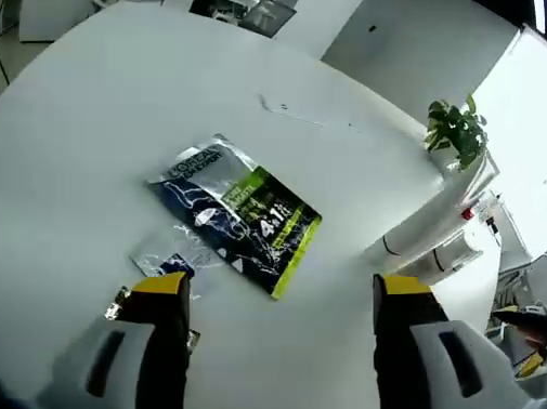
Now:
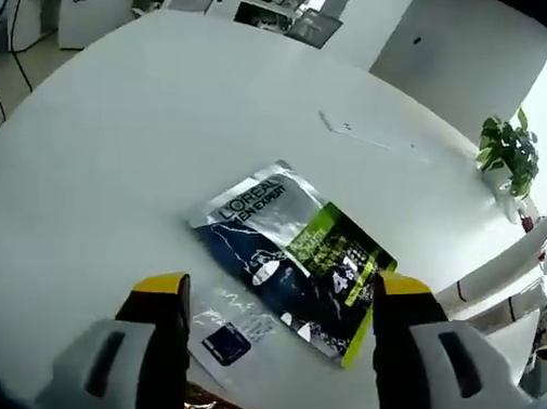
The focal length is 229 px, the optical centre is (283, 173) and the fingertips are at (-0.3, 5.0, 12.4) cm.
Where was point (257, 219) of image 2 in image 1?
[198, 177]
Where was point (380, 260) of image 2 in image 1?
[306, 213]
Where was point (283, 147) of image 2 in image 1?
[225, 124]
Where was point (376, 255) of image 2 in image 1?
[301, 210]
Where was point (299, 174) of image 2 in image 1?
[235, 145]
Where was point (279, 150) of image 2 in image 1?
[221, 126]
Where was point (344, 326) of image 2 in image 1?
[273, 263]
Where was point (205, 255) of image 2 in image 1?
[159, 205]
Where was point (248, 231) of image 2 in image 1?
[191, 186]
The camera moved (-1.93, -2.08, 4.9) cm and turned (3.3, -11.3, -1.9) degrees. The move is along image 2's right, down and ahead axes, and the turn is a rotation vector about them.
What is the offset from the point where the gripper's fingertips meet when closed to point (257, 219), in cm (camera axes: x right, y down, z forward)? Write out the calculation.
Match in image 1: (198, 177)
Lens distortion: small
Corrected for the turn = (198, 177) rotated by (-3.3, 11.3, 1.9) degrees = (246, 188)
Disparity in y = 188 - 219 = -31 px
Pixels from centre = 188 - 173 = 15 px
Depth = (focal length * move down - pixels from centre * move ahead) / disparity = (229 * (-2.08) - 15 * 4.9) / (-31) = (-476.32 - 73.5) / (-31) = -549.82 / (-31) = 17.7 cm
Right of the camera = (x - centre x) * depth / focal length = (257 - 283) * 17.7 / 229 = -2.0 cm
Down from the camera = (y - centre y) * depth / focal length = (219 - 173) * 17.7 / 229 = 3.6 cm
From the fingertips = (right, down, depth) - fingertips = (-2.0, 3.6, 17.7) - (-0.3, 5.0, 12.4) = (-1.7, -1.4, 5.3) cm
If I closed now, would that point be between the fingertips? no
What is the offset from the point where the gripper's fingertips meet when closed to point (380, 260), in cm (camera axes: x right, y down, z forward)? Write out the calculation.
Match in image 1: (306, 213)
Lens distortion: too large to triangulate
Estimated depth ~ 19.0 cm
Right of the camera ~ 9.1 cm
Down from the camera ~ 8.1 cm
From the fingertips = (right, down, depth) - fingertips = (9.1, 8.1, 19.0) - (-0.3, 5.0, 12.4) = (9.4, 3.1, 6.6) cm
If I closed now, would that point be between the fingertips? no
